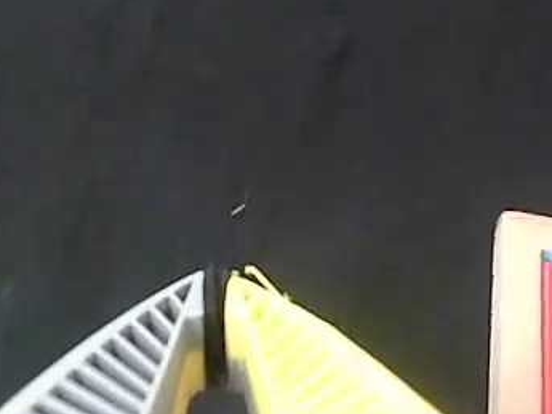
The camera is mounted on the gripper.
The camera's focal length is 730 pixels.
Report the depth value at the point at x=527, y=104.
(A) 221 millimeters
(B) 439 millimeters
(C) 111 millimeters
A
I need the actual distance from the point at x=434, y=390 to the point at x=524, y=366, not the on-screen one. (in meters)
0.022 meters
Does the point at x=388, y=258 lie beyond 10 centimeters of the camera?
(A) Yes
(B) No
A
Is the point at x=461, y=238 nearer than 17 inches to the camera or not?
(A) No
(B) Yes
B
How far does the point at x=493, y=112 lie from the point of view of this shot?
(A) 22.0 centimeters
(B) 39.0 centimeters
A
